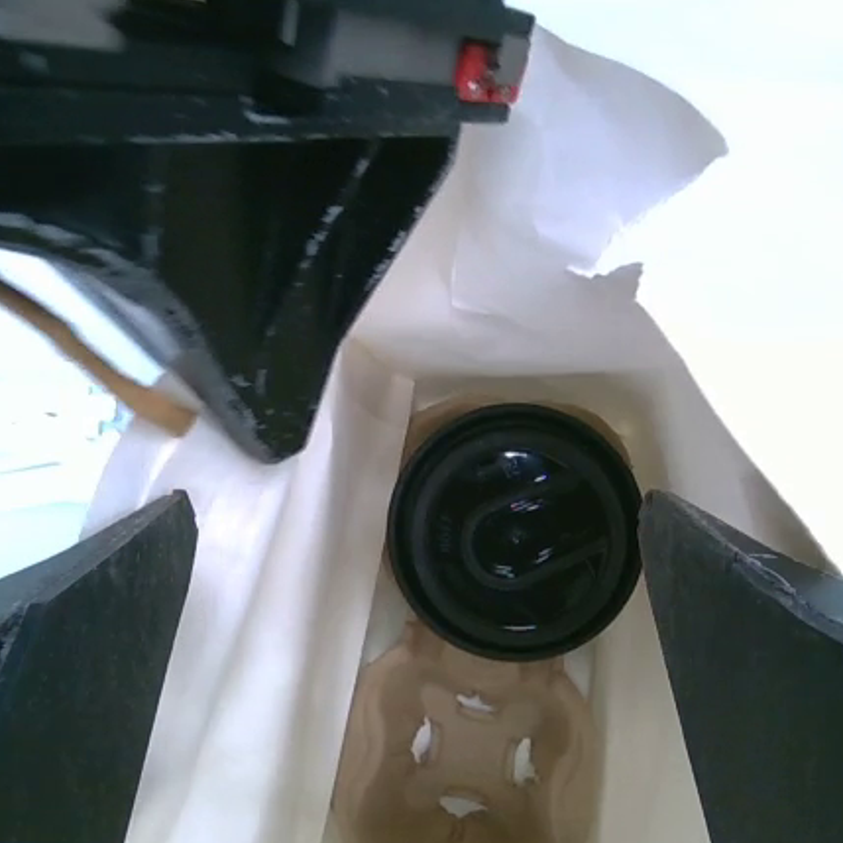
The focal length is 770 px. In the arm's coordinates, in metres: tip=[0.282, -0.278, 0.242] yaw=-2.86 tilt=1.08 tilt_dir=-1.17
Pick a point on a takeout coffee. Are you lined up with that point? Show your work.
Takeout coffee: at (515, 531)
Spot straight below the gripper: (493, 536)
Gap right in the image ≈ 0.008 m
Gap up in the image ≈ 0.002 m
Image right, in the arm's axes = (cos(yaw), sin(yaw)) = (cos(-2.86), sin(-2.86)) = (-0.961, -0.278)
Image up, in the arm's axes = (-sin(yaw), cos(yaw)) = (0.278, -0.961)
Move = gap right · image right + gap up · image up = 0.008 · (-0.961, -0.278) + 0.002 · (0.278, -0.961) = (-0.007, -0.004) m
Goal = tip + move = (0.282, -0.278) + (-0.007, -0.004) = (0.275, -0.282) m
Distance to move = √((-0.007)² + (-0.004)²) = 0.008 m
Lined up (within 0.02 m)? 0.008 < 0.02, so yes
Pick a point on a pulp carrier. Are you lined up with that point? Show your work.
Pulp carrier: at (466, 788)
Spot straight below the gripper: (493, 536)
Gap right in the image ≈ -0.028 m
Gap up in the image ≈ -0.107 m
Image right, in the arm's axes = (cos(yaw), sin(yaw)) = (cos(-2.86), sin(-2.86)) = (-0.961, -0.278)
Image up, in the arm's axes = (-sin(yaw), cos(yaw)) = (0.278, -0.961)
Move = gap right · image right + gap up · image up = -0.028 · (-0.961, -0.278) + (-0.107) · (0.278, -0.961) = (-0.003, 0.111) m
Goal = tip + move = (0.282, -0.278) + (-0.003, 0.111) = (0.279, -0.167) m
Distance to move = √((-0.003)² + 0.111²) = 0.111 m
Lined up (within 0.02 m)? 0.111 ≥ 0.02, so no
